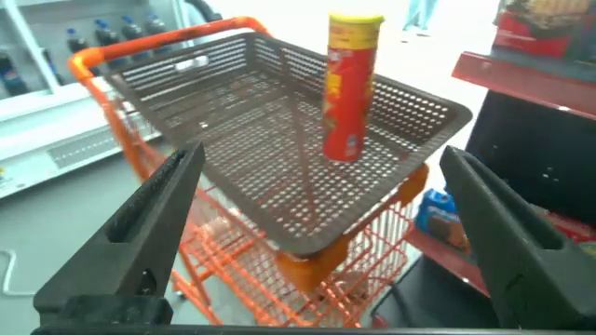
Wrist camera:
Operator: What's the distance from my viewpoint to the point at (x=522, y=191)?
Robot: 0.729 meters
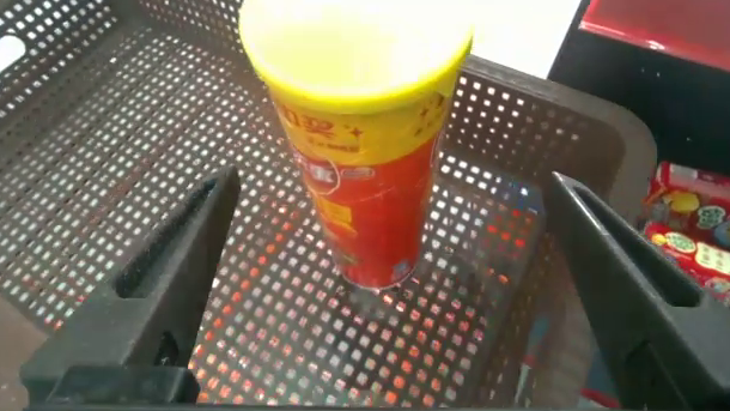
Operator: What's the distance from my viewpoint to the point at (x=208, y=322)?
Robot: 0.277 meters
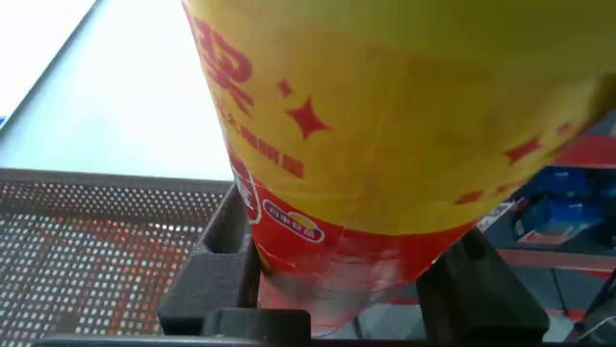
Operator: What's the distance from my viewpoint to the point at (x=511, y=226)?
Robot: 0.696 meters
